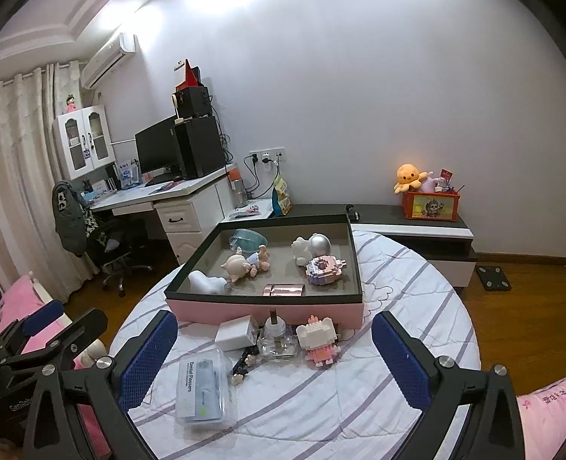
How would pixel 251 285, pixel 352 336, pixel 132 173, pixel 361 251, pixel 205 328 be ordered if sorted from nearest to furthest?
pixel 352 336, pixel 205 328, pixel 251 285, pixel 361 251, pixel 132 173

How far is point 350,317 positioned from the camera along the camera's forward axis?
0.860 feet

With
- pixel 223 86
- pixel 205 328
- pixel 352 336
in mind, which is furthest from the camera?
pixel 223 86

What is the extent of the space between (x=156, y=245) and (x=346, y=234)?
2.311m

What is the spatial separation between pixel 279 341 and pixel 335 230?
0.895 ft

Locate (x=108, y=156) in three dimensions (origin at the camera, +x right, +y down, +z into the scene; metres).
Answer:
(-1.797, -0.818, 1.842)

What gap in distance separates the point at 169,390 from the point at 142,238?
1.833m

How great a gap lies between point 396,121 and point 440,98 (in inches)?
13.36

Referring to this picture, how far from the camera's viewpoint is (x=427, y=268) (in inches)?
13.47

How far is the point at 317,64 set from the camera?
3.621 feet

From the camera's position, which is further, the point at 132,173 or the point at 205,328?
the point at 132,173

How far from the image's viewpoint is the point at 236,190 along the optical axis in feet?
4.969

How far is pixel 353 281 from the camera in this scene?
0.343m

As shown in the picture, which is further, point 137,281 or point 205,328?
point 137,281

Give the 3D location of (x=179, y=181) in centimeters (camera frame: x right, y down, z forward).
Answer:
(-66.6, -32.4, 139.0)

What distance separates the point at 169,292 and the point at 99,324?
200 millimetres

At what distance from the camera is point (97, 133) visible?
166.3cm

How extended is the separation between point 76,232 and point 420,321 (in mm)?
1909

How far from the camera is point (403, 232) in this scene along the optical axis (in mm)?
1041

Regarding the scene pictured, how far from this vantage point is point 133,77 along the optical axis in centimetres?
143.9

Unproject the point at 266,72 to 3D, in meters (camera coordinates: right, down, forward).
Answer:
(-0.089, -0.987, 1.206)

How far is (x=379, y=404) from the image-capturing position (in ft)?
0.551

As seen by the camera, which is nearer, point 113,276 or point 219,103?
point 219,103
